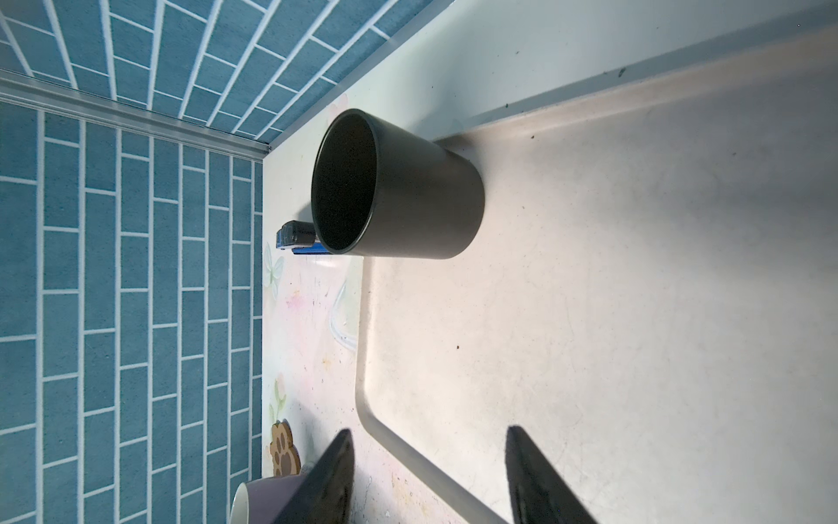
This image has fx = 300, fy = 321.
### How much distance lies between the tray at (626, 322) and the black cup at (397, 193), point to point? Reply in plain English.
As the crow flies, the tray at (626, 322) to the black cup at (397, 193) is 139 millimetres.

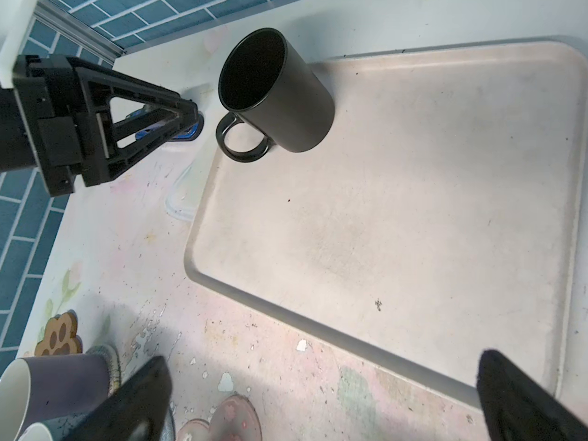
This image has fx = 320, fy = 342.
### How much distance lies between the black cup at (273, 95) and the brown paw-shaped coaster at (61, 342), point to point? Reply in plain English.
As the crow flies, the black cup at (273, 95) to the brown paw-shaped coaster at (61, 342) is 511 millimetres.

